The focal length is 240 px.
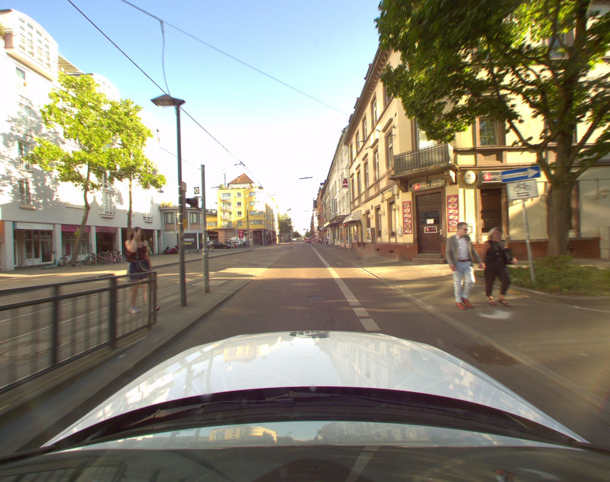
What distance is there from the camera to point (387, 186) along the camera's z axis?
14.5 m

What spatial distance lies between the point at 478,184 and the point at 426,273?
521 centimetres

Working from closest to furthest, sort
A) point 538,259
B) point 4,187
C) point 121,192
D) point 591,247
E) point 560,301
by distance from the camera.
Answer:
point 560,301 < point 538,259 < point 591,247 < point 4,187 < point 121,192

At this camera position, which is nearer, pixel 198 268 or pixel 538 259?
pixel 538 259

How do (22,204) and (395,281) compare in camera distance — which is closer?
(395,281)

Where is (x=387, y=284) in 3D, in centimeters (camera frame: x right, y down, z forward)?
(264, 137, 777)

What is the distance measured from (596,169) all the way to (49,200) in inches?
1368

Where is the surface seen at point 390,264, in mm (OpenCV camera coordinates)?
(4229, 1154, 12048)

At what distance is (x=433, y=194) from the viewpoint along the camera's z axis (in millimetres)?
11594

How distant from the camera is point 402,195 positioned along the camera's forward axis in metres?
12.5

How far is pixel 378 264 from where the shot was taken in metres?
12.4

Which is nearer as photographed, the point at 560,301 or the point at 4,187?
the point at 560,301

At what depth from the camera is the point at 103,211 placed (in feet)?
80.9

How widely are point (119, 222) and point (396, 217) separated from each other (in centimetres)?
2909

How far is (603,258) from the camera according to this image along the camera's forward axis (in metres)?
10.5

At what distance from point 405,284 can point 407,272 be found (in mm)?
2464

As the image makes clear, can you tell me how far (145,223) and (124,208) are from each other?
3828 millimetres

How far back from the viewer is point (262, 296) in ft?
21.5

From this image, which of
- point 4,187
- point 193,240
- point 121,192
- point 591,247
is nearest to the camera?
point 591,247

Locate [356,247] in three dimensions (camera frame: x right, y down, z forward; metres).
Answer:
(5.21, 0.68, 24.40)

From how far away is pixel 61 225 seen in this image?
20830mm

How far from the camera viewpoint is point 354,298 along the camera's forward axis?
244 inches

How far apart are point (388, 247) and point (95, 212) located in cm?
2750
